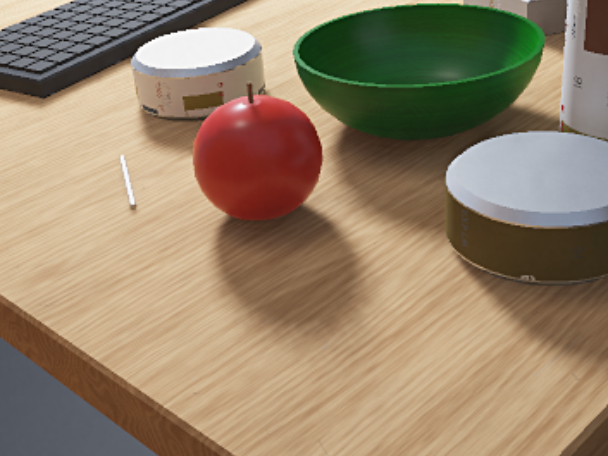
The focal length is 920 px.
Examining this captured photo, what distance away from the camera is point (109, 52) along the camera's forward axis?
0.665m

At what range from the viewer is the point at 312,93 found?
0.508 metres

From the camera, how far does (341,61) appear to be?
0.572 metres

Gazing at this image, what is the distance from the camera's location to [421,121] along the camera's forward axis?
1.574 ft

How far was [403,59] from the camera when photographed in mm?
584

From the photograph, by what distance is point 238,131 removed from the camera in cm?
42.0

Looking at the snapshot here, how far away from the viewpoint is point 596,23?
0.417 m
